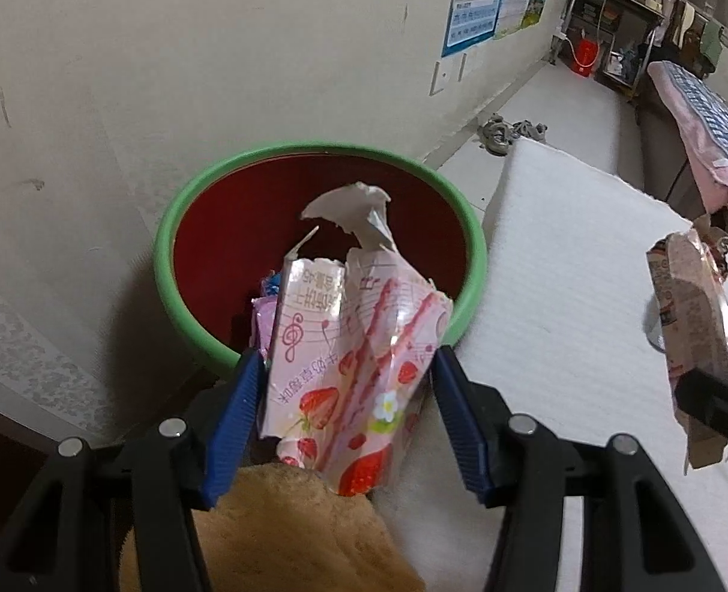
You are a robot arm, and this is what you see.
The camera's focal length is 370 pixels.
Distance of the point at (514, 128) from the lens? Answer in a sentence.
Seen from the camera, the point at (514, 128) lies at a depth of 119.2cm.

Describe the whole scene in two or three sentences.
A gripper with dark fingers holds a crumpled pink package decorated with strawberries over a round, open container beside a wall. A surface with a white cover stretches along the right, where another crumpled wrapper can be seen near the edge. In the background are a tiled floor with shoes on it and some cluttered shelving.

What's the distance from my viewpoint to the point at (395, 190)? Answer in a sentence.
The depth of the point at (395, 190) is 34.0cm.

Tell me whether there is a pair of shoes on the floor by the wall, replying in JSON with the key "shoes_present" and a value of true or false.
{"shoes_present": true}

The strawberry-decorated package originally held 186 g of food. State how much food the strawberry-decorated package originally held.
186 g

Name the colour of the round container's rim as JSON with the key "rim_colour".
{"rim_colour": "green"}

Is the point at (334, 182) in front of the red bucket near (584, 55), as seen from the camera?
Yes.

Could you estimate how far the pale floor near (562, 94) is from the camera? Answer in a sentence.
The z-distance from the camera to the pale floor near (562, 94) is 163.0cm.

